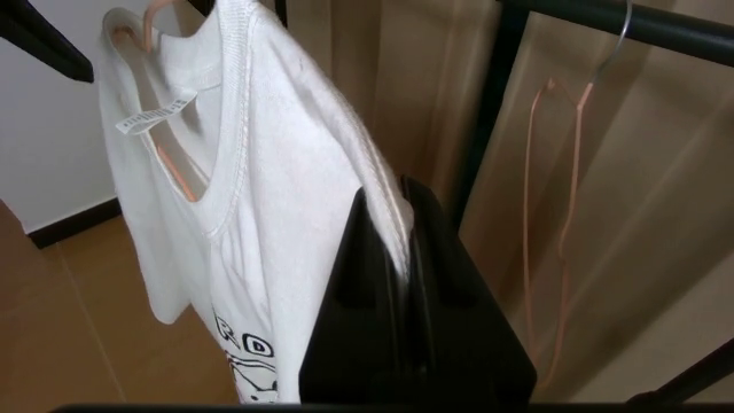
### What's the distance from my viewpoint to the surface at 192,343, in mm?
About 1241 millimeters from the camera.

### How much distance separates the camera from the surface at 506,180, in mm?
Approximately 709 millimeters.

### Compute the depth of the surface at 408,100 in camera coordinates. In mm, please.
About 716 millimeters from the camera.

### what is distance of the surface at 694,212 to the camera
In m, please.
Somewhere near 0.464 meters.

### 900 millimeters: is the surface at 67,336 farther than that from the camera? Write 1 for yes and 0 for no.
1

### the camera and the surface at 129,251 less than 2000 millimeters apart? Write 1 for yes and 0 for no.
1

